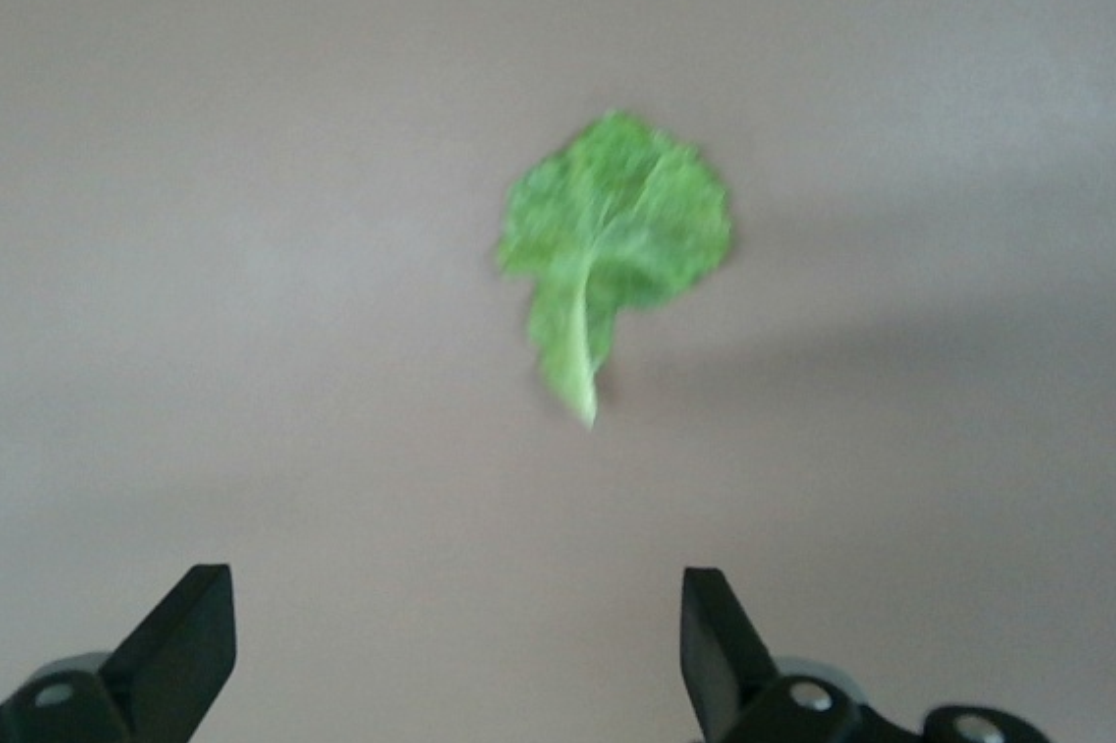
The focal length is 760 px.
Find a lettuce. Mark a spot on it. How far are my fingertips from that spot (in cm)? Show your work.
Where the fingertips would meet: pixel (457, 611), depth ≈ 16.4 cm
Lettuce: pixel (617, 225), depth ≈ 43.3 cm
Ahead = object depth - fingertip depth = 43.3 - 16.4 = 26.9 cm
Right of the fingertips ≈ 7.4 cm
Down from the fingertips ≈ -11.8 cm
Straight-line distance = √(ahead² + right² + down²) = √(26.9² + 7.4² + (-11.8)²) = 30.3 cm
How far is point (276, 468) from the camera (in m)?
0.485
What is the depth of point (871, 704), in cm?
45.5
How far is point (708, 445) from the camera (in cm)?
45.2
